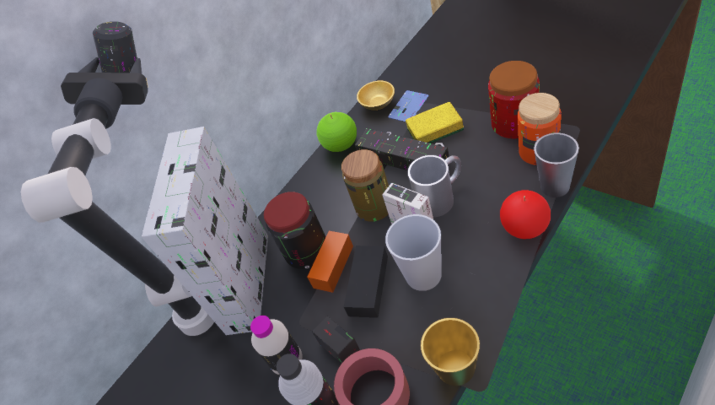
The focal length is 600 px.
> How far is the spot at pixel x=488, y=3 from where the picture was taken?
approximately 55.9in
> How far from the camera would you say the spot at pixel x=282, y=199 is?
approximately 39.6in
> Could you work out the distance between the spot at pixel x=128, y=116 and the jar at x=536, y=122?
approximately 29.4in
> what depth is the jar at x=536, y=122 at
approximately 39.5in
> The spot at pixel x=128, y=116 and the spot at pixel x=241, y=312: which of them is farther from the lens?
the spot at pixel x=128, y=116
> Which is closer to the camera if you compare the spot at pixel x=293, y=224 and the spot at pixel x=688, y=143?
the spot at pixel x=293, y=224
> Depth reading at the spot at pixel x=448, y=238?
approximately 40.6in
